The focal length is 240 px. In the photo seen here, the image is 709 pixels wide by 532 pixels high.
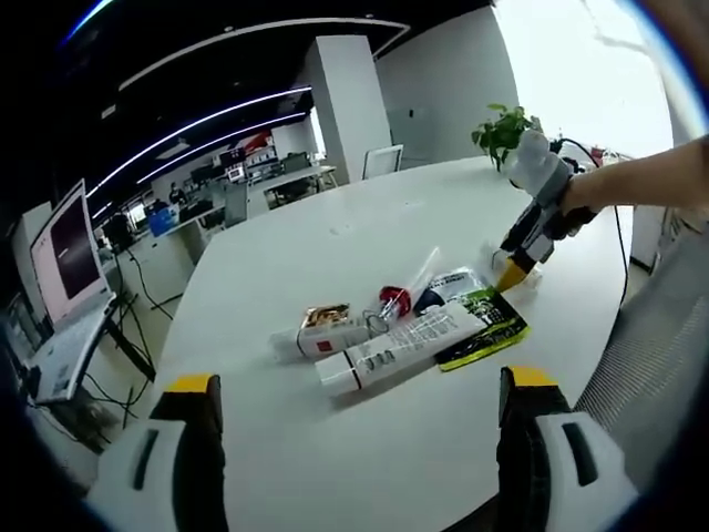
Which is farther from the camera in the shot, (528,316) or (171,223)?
(171,223)

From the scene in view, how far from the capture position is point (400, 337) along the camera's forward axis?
0.755 feet

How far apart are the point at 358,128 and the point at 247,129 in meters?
3.509

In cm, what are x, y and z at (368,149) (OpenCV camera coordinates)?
(11.1, -150.3, 276.8)

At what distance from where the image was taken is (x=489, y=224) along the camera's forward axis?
46.4cm

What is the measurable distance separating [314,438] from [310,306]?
20.8cm

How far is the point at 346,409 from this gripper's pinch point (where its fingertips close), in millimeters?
114

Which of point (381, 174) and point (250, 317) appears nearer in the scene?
point (250, 317)

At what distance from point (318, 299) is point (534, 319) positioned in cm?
31.4

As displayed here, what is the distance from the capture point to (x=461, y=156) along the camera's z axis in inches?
103.43

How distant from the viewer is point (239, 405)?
0.209m

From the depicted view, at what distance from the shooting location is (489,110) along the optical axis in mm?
1924

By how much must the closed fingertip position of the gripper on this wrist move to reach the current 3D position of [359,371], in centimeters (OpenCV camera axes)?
(0.2, 4.8, 7.7)

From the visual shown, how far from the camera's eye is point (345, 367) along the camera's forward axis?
20.6 centimetres

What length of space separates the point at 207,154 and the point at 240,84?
1908 mm

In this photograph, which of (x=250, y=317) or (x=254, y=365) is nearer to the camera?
(x=254, y=365)

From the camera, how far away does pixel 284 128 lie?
4.558m

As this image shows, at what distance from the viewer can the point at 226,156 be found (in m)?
4.033

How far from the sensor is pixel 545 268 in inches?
11.51

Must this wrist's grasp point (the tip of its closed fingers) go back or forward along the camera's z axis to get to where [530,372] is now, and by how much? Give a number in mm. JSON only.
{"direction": "back", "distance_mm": 55}

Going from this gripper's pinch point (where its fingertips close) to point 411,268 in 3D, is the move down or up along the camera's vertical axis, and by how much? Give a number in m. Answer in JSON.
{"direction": "up", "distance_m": 0.045}

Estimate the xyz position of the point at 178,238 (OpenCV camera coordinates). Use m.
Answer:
(-1.926, -0.284, 1.940)

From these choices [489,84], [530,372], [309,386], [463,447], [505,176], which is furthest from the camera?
[489,84]

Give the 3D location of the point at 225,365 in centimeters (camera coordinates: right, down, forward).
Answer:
(-18.8, 13.9, 26.7)

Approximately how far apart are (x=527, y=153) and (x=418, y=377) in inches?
10.71

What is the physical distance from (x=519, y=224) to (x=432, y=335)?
0.212 metres

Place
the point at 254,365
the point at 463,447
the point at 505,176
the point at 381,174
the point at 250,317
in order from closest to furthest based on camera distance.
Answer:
the point at 463,447
the point at 254,365
the point at 250,317
the point at 505,176
the point at 381,174
